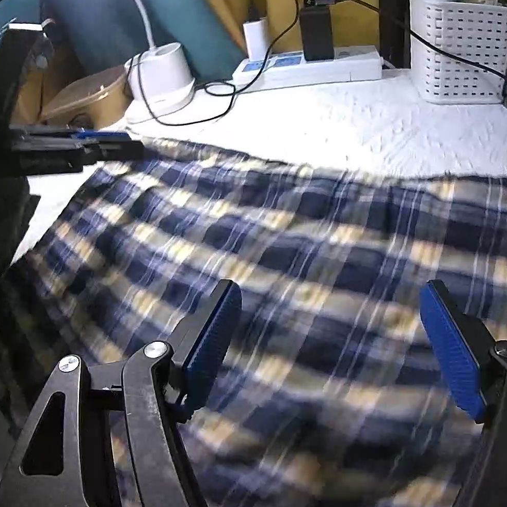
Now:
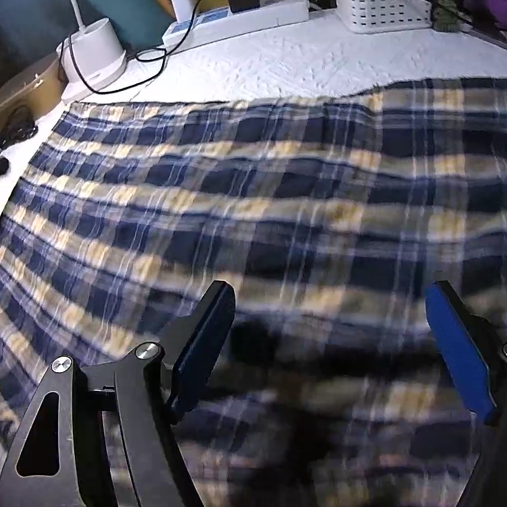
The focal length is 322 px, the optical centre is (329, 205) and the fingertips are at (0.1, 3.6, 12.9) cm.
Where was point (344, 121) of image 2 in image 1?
[409, 207]
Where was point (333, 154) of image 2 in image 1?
[395, 245]
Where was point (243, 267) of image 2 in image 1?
[295, 356]
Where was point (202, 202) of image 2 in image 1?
[260, 278]
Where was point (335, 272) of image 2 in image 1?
[381, 373]
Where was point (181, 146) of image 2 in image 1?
[242, 207]
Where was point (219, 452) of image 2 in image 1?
out of view
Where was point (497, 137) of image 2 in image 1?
out of view
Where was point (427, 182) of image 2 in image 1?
[485, 288]
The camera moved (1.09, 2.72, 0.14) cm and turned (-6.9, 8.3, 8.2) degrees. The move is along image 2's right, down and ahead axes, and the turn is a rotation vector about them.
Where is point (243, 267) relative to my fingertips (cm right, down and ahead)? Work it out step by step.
In image 1: (295, 356)
Lens distortion: too large to triangulate
Depth by eye ≈ 14.4 cm
Right of the camera ≈ -4.0 cm
Down from the camera ≈ 2.9 cm
From the fingertips = (right, down, depth) − fingertips = (-4.0, 2.9, 14.4) − (0.1, 3.6, 12.9) = (-4.1, -0.7, 1.5) cm
Between the fingers? no
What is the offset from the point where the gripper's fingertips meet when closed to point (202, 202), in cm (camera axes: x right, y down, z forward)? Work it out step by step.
In image 1: (260, 278)
Lens distortion: small
With the camera's turn undone = (260, 278) rotated by (6.9, -8.3, -8.2) degrees = (220, 253)
Parallax in y = 253 − 202 = 51 px
Pixels from centre = 253 − 205 = 48 px
Depth = (focal length × move down − pixels from centre × move ahead) ÷ parallax = (322 × 2.72 − 48 × 0.14) ÷ 51 = (875.84 − 6.72) ÷ 51 = 869.12 ÷ 51 = 17.0 cm
Right of the camera ≈ -7.1 cm
Down from the camera ≈ -0.2 cm
From the fingertips = (right, down, depth) − fingertips = (-7.1, -0.2, 17.0) − (0.1, 3.6, 12.9) = (-7.2, -3.8, 4.1) cm
Between the fingers? no
